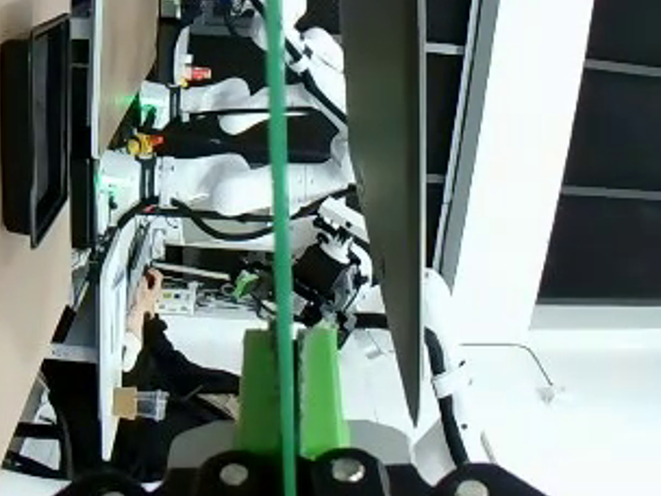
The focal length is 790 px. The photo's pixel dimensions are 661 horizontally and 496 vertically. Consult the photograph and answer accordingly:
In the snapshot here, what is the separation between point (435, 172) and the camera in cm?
525.3

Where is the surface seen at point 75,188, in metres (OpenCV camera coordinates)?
(-0.609, -0.136, 1.811)

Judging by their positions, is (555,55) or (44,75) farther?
(555,55)

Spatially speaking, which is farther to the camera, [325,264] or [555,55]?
[555,55]

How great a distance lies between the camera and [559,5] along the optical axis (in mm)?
4591

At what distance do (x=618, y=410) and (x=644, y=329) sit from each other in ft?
3.568

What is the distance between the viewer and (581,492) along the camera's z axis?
415.1 centimetres

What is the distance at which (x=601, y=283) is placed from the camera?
570.0 cm

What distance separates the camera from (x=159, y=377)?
264.5 centimetres

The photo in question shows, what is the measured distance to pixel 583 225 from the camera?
5.460 metres

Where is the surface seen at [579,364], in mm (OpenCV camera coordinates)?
(1730, 833, 5287)

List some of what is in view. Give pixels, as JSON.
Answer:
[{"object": "PCB", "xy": [277, 172]}]

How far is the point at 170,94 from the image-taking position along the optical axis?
2710mm

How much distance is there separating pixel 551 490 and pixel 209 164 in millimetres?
3130

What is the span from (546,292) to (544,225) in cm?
63.9

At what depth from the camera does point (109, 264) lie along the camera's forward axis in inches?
79.22

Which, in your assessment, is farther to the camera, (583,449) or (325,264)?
(583,449)

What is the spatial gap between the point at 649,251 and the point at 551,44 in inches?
74.36
